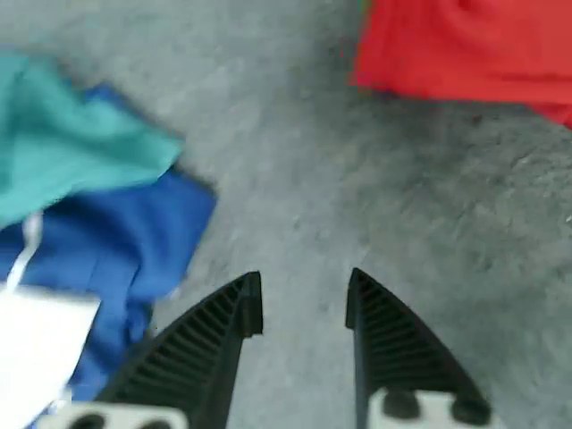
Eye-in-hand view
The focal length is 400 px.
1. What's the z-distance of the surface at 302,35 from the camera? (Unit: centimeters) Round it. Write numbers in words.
Twenty-two centimetres.
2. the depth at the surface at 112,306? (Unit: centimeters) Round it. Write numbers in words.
Twenty-two centimetres.
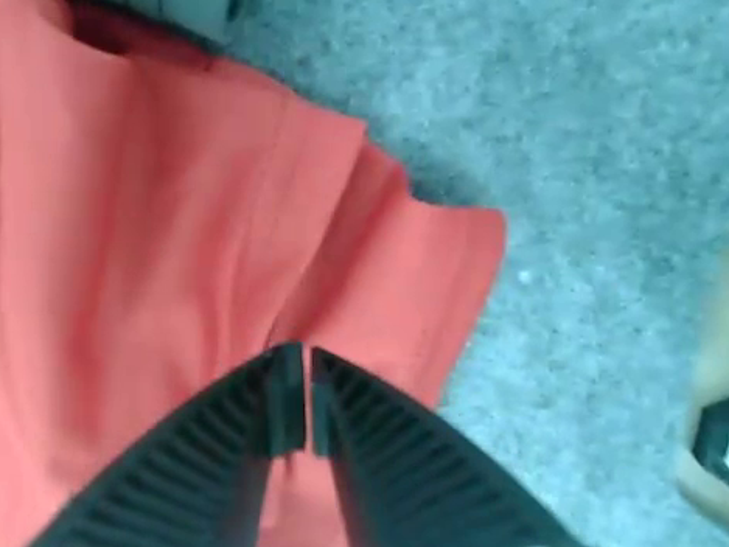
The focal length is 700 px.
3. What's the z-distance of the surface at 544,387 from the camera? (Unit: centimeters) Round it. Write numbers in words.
Seventeen centimetres.
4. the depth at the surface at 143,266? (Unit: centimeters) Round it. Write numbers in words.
Fourteen centimetres.
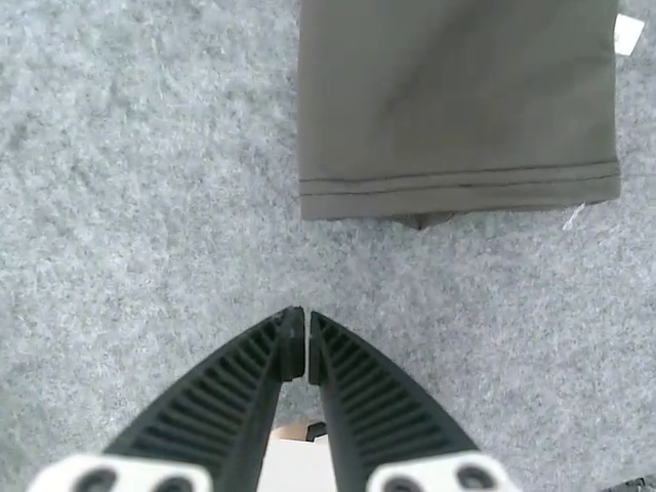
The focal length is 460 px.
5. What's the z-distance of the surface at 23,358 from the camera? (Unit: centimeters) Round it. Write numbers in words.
Twenty-five centimetres.
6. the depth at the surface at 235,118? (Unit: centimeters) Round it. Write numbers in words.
Twenty-four centimetres.
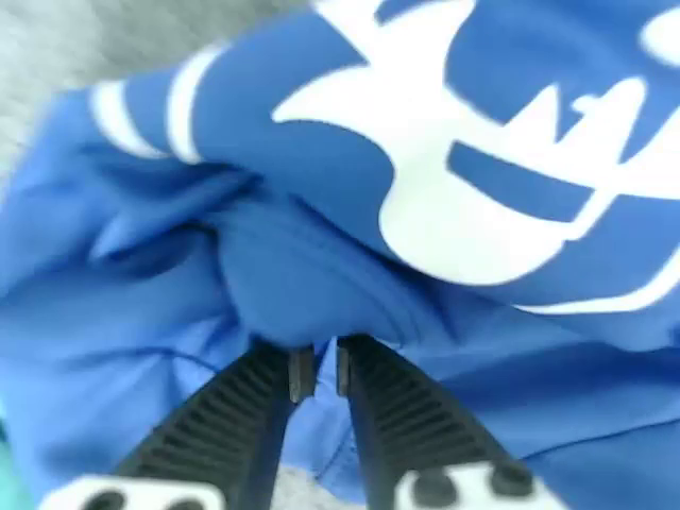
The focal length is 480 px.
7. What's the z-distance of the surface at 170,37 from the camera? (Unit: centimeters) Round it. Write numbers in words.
Thirteen centimetres.
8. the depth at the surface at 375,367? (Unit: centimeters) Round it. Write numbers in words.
Eleven centimetres.
